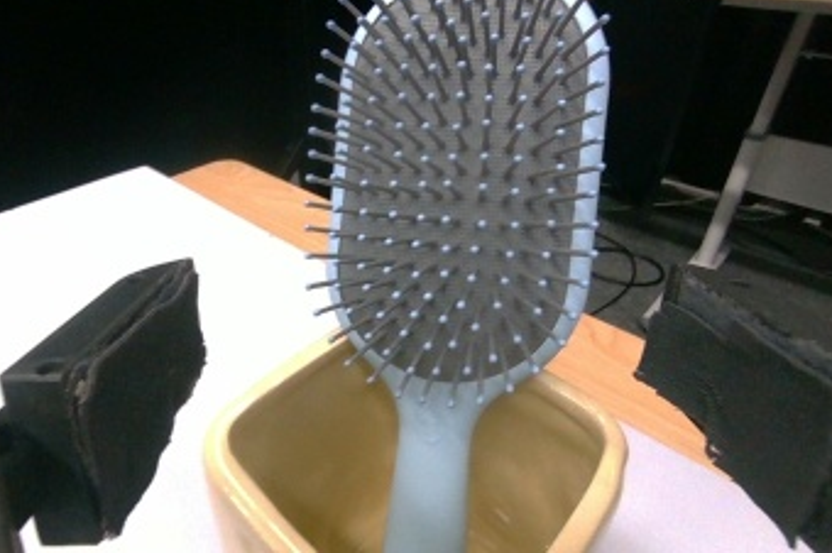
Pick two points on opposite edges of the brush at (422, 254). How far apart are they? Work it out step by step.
Real span ≈ 6.2 cm
Endpoints: (332, 247), (588, 268)
Apparent span = sqrt((588 - 332)^2 + (268 - 247)^2) = 257 px
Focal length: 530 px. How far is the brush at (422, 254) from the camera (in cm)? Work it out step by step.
Depth = focal length * real span / apparent span = 530 * 6.2 / 257 = 12.8 cm
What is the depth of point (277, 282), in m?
0.37
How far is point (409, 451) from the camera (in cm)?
14.5
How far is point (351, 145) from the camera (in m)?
0.13
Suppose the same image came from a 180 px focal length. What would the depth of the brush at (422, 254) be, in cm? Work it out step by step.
Depth = focal length * real span / apparent span = 180 * 6.2 / 257 = 4.3 cm
